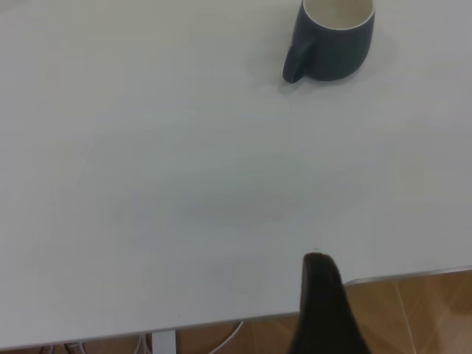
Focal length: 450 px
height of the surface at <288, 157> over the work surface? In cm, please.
0.0

